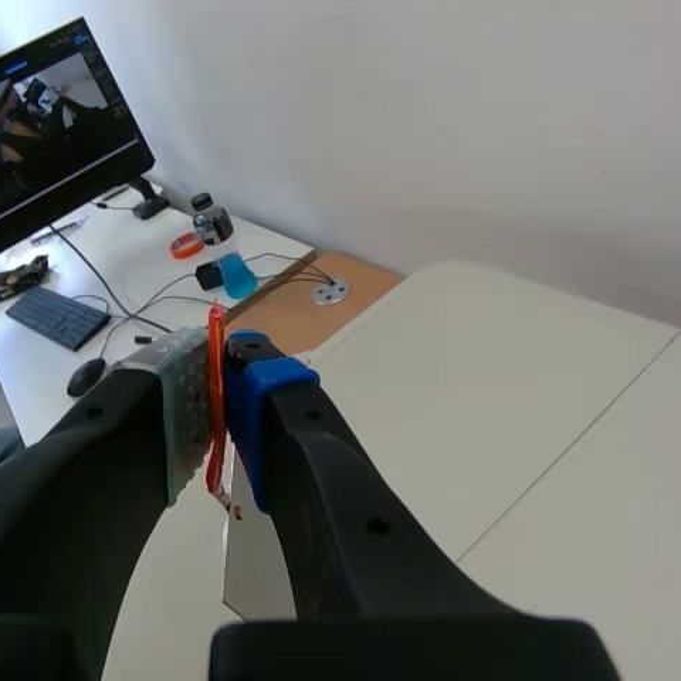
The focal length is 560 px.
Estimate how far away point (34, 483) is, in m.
0.071
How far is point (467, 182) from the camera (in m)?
0.778
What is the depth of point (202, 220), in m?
1.049
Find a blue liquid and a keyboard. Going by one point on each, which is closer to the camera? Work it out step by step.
Blue liquid: at (239, 277), depth ≈ 115.1 cm
Keyboard: at (68, 322), depth ≈ 130.9 cm
Comparison: 115.1 < 130.9
Closer: blue liquid
